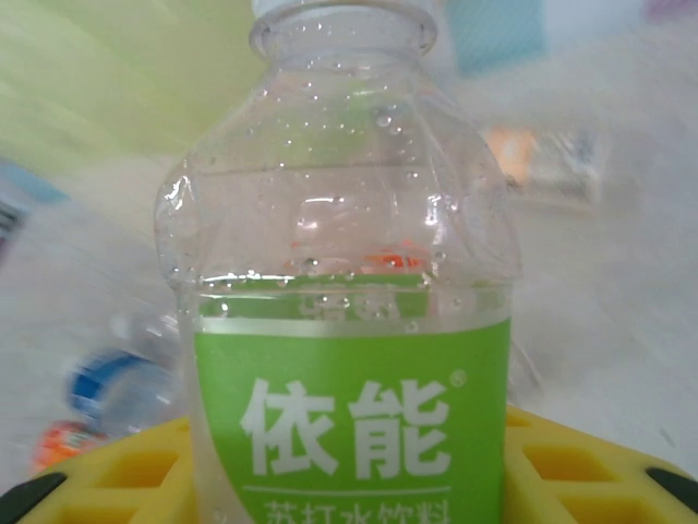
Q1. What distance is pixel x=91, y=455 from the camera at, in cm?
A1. 6.8 cm.

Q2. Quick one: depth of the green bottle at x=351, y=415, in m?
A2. 0.052 m.

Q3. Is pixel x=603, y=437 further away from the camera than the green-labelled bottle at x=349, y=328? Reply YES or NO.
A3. YES.

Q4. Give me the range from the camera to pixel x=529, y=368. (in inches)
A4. 11.3 in.

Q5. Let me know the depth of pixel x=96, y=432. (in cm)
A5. 35.2 cm.

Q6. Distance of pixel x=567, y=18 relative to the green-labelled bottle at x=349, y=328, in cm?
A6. 48.0 cm.

